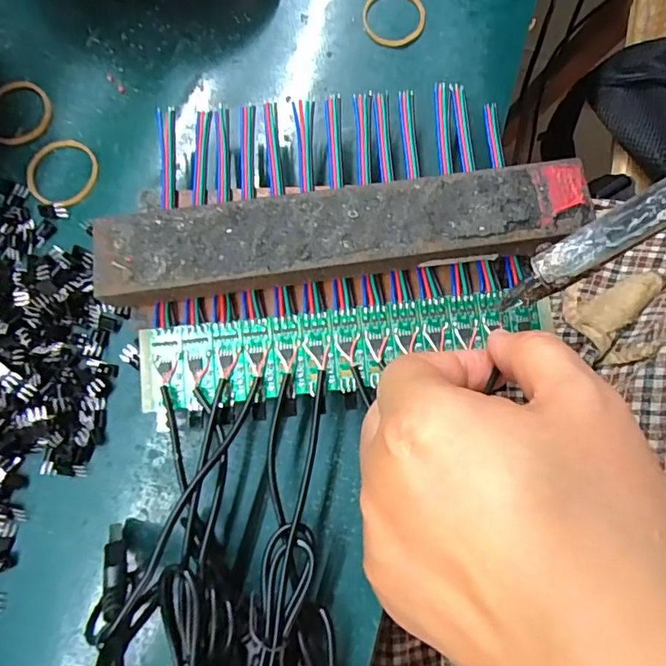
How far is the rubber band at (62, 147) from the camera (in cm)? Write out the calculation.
Endpoints: (25, 174), (99, 174)
True span ≈ 3.4 cm
Span in pixels = 99 - 25 = 74 px
Focal length ≈ 520 px
Distance from the camera = focal length · true span / span in pixels = 520 · 3.4 / 74 = 23.9 cm
